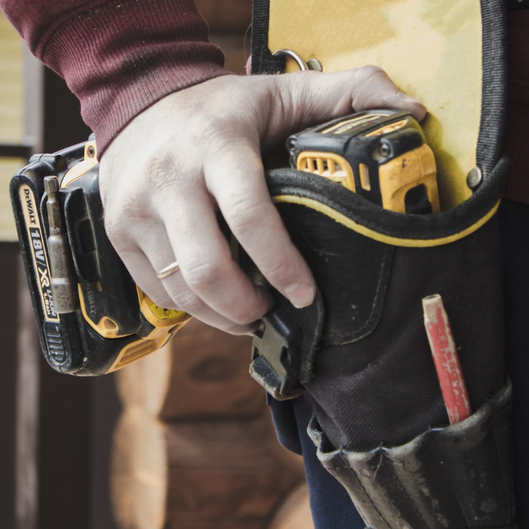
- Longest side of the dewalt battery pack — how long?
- Roughly 12 cm at its longest.
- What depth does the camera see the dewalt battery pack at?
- Looks like 54 cm.
